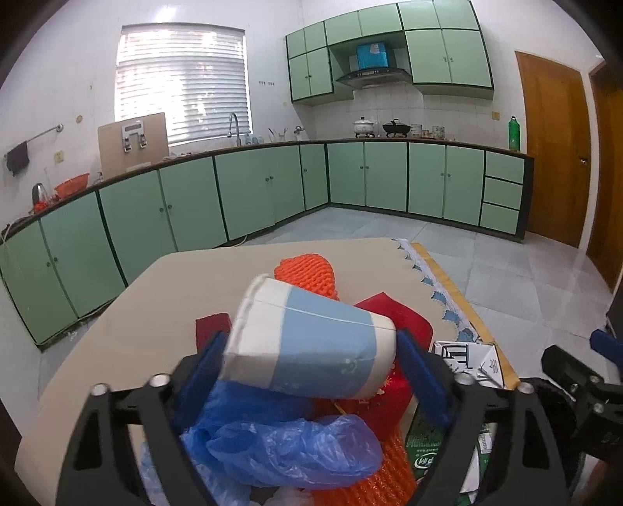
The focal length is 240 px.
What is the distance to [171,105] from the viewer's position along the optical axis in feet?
4.929

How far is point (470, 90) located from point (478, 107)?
0.316 m

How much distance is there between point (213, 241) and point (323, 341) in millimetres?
1798

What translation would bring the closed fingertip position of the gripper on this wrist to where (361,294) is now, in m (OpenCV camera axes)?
(0.063, 0.004, 0.165)

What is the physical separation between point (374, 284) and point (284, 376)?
0.243 m

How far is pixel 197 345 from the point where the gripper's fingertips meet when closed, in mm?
163

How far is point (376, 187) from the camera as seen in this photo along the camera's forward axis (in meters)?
2.252

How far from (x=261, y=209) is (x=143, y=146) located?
44.74 inches

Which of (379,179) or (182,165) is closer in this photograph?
(182,165)

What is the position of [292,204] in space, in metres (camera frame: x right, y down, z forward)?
(-0.186, -0.581, 2.248)

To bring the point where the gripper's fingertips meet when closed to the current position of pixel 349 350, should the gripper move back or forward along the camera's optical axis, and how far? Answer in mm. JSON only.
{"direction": "back", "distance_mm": 34}

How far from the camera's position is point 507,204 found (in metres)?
1.464

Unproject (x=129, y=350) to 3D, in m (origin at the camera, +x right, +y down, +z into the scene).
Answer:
(-0.230, 0.109, 0.221)

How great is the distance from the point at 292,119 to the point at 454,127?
192.7 centimetres

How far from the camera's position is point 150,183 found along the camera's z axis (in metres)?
1.208

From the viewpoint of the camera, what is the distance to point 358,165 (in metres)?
2.277

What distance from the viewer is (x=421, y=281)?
0.302 metres

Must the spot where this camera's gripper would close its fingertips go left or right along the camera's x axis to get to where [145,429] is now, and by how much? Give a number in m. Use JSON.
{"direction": "left", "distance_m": 0.045}

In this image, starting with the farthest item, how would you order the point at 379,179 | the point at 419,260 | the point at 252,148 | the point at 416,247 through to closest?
the point at 379,179, the point at 252,148, the point at 416,247, the point at 419,260

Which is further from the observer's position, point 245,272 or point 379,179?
point 379,179

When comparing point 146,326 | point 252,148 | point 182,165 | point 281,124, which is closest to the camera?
point 146,326

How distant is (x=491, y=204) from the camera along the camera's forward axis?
5.153ft

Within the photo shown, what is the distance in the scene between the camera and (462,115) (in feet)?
5.702

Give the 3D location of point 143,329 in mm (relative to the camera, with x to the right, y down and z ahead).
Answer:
(-230, 90, 257)

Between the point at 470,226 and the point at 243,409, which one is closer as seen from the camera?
the point at 243,409

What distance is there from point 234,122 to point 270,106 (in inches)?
22.48

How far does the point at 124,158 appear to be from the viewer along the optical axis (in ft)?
3.786
